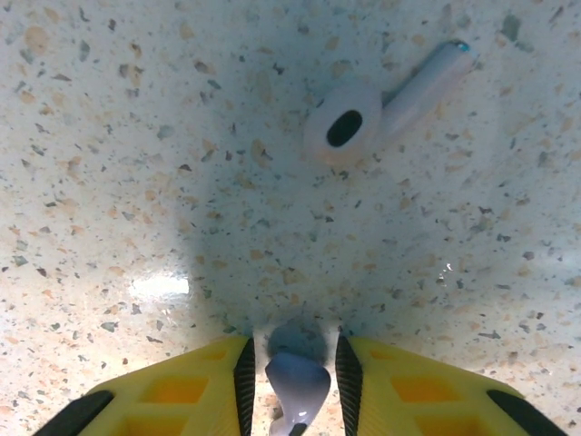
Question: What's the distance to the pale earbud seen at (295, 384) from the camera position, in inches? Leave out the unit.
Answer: 3.4

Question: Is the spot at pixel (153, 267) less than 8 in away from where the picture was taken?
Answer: Yep

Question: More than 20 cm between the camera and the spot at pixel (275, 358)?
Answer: Nope

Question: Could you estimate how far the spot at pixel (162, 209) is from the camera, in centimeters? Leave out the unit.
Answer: 7.9

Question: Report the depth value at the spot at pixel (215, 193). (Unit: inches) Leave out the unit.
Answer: 3.0

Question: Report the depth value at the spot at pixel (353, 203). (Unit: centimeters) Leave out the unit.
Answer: 7.7

